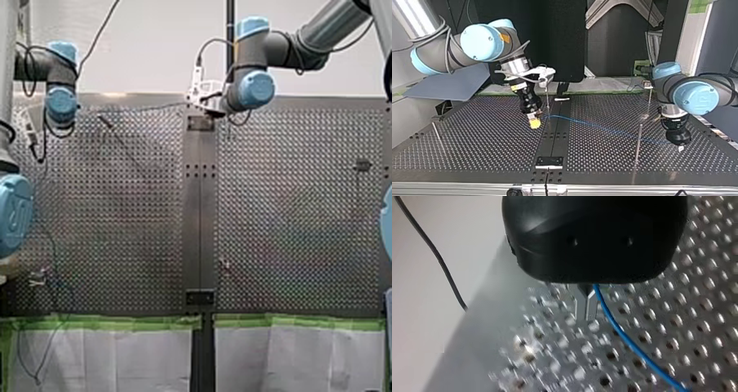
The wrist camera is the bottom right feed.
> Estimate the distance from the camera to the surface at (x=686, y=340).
around 18.6 centimetres
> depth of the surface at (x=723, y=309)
around 19.4 centimetres
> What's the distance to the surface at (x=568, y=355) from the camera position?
around 19.3 centimetres
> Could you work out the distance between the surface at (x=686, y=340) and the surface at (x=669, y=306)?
around 3.0 centimetres
